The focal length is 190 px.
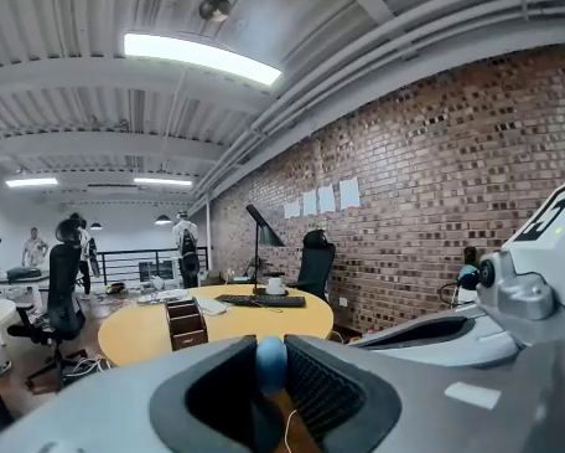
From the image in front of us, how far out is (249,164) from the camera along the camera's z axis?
3645 millimetres

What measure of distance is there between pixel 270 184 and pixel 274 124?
938 millimetres

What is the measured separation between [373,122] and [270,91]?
1.436 meters

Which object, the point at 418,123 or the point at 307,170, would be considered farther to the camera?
the point at 307,170

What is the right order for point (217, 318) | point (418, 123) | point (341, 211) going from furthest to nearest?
1. point (341, 211)
2. point (418, 123)
3. point (217, 318)

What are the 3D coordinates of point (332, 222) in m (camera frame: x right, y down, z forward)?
(0.571, -0.047, 2.109)

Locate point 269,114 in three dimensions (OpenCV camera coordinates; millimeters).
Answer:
(-151, -1445, 2256)

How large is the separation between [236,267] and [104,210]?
12.882ft

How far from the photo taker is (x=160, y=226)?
4.688 meters

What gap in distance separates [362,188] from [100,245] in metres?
5.860

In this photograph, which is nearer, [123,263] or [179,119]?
[179,119]

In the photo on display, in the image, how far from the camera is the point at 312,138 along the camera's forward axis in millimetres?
2367

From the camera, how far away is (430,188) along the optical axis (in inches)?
52.37

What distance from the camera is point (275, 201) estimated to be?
295.6 cm

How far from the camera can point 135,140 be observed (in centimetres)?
257.2

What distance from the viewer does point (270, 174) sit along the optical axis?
3078 millimetres

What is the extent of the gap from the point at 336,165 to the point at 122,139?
3.402 meters

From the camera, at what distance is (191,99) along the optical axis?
7.319 ft

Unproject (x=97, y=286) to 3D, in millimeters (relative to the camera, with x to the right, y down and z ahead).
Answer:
(-4445, 1330, 3144)

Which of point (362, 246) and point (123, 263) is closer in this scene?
point (362, 246)

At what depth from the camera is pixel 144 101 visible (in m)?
2.005

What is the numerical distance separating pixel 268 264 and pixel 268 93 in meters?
2.591

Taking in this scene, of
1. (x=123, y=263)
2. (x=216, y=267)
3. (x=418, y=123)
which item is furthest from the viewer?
(x=216, y=267)
